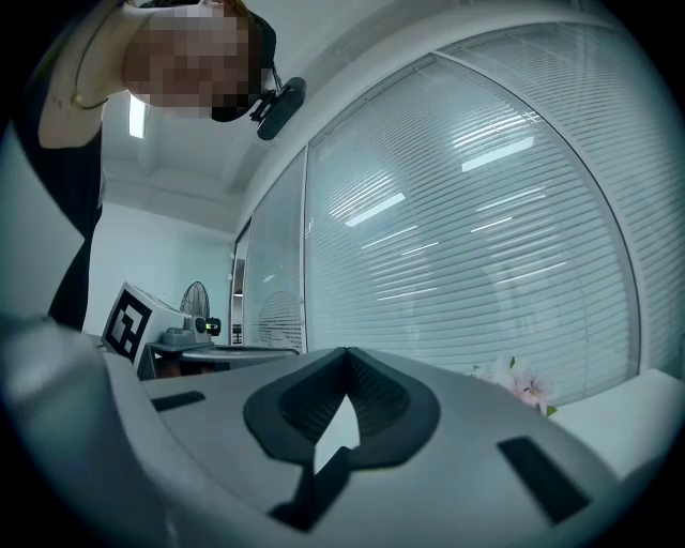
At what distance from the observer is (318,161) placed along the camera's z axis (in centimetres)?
90.2

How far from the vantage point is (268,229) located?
1.173 metres

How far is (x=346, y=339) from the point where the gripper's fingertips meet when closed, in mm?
475

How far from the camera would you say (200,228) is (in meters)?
1.988

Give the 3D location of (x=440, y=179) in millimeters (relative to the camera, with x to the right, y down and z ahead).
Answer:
(287, -275, 417)

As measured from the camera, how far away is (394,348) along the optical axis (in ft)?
1.413

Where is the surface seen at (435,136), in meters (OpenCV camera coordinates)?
(0.315, -0.472, 0.436)

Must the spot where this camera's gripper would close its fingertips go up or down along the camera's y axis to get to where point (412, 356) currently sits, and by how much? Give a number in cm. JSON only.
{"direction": "down", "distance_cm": 18.7}

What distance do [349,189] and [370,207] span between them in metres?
0.167

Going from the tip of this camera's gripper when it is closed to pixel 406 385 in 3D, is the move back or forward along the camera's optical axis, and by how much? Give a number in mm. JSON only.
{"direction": "back", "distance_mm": 51}

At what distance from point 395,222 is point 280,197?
102.0cm

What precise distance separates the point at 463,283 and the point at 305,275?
62.5cm

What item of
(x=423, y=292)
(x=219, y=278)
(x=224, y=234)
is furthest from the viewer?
(x=224, y=234)

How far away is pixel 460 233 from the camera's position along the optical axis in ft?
1.207

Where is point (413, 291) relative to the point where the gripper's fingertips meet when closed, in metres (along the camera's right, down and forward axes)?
(0.194, 0.009, 0.322)

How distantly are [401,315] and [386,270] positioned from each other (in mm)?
143

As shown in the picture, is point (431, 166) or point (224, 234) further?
point (224, 234)

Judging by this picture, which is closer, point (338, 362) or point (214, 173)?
point (338, 362)

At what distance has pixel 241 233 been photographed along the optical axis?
6.692 ft

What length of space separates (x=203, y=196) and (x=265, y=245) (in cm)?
240.8

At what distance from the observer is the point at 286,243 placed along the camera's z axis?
0.917 meters

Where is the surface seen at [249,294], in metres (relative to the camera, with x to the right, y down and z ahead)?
(-0.783, 0.208, 1.191)

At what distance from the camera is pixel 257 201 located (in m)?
1.625

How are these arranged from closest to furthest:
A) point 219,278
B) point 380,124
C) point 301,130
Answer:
point 380,124 → point 301,130 → point 219,278

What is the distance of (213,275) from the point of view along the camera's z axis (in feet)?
6.273

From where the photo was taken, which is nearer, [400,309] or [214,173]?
[400,309]

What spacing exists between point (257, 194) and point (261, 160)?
31.74 inches
